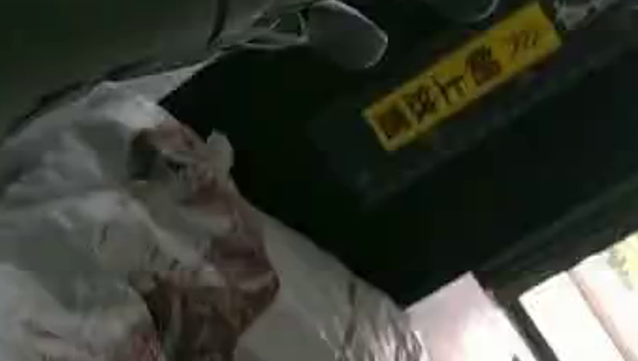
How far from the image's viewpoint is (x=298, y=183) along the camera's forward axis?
38.1 cm

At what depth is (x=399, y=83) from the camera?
1.151 feet

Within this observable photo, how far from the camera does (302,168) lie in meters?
0.378

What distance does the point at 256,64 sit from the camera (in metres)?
0.375

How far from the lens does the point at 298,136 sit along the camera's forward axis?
1.231 feet
